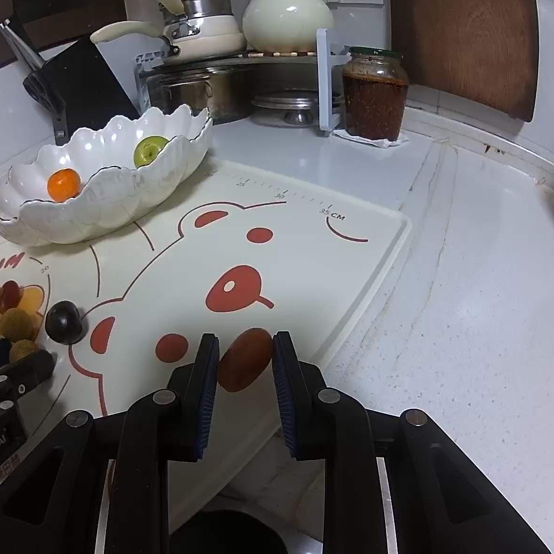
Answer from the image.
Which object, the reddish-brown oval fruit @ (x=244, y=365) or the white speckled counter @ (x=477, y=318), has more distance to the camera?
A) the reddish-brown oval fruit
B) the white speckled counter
B
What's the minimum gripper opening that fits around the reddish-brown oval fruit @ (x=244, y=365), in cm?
1.8 cm
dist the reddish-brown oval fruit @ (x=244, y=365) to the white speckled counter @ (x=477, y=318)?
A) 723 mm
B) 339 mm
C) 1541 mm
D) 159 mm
D
